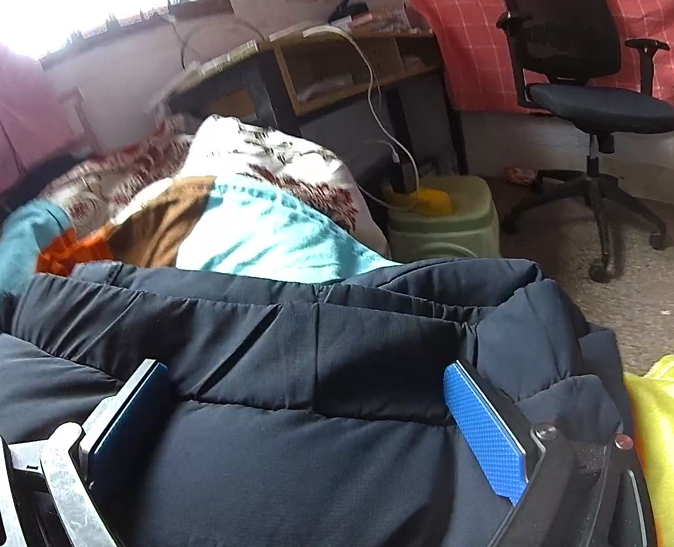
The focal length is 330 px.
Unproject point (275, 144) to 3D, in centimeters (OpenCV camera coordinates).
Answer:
(-8.1, -17.4, 40.7)

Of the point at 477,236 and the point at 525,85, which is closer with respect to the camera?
the point at 477,236

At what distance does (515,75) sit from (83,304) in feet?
3.626

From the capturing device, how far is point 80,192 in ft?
1.279

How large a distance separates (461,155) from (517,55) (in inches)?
27.48

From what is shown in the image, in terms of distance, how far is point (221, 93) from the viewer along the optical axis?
0.531 metres

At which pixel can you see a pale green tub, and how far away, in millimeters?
[445, 220], 592 millimeters

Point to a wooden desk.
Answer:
(339,66)

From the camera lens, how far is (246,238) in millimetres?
228

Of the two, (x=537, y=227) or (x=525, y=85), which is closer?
(x=525, y=85)

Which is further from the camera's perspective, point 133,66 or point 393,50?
point 393,50

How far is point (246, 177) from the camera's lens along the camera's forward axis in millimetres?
277

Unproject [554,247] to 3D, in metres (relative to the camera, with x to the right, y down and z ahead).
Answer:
(0.725, -0.083, 0.902)

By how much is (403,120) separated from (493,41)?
0.605 metres

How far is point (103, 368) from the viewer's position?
113 millimetres

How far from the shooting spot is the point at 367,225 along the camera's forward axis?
1.209 ft

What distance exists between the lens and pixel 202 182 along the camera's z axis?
27.1 cm

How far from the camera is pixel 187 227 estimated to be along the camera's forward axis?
0.252 metres

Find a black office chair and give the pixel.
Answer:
[577,87]

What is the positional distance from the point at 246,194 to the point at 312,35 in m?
0.451
